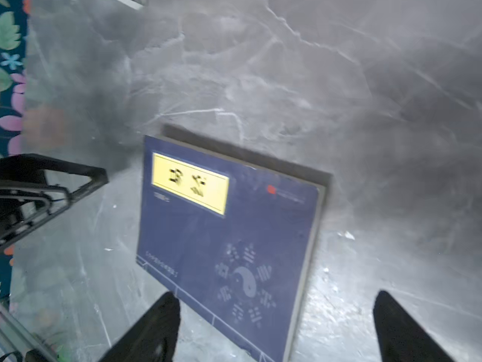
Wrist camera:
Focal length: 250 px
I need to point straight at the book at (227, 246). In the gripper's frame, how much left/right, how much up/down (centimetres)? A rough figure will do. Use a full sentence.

The in-plane displacement from the gripper axis to the book at (227, 246) amounts to 3 centimetres left and 7 centimetres down.

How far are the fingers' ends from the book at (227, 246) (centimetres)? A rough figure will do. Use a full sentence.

The book at (227, 246) lies roughly 12 centimetres from the fingertips.

